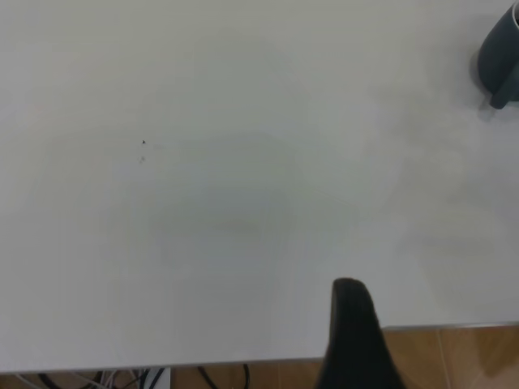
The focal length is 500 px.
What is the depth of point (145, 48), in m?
0.578
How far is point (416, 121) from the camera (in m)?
0.552
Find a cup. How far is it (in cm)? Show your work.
Position in the image: (499, 57)
Endpoints: (497, 22), (497, 109)
Size in the image = 109 − 22 = 87 px
Physical size ≈ 9.2 cm
Depth = focal length × physical size ÷ size in the image = 500 × 9.2 ÷ 87 = 52.9 cm
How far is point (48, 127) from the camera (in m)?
0.532
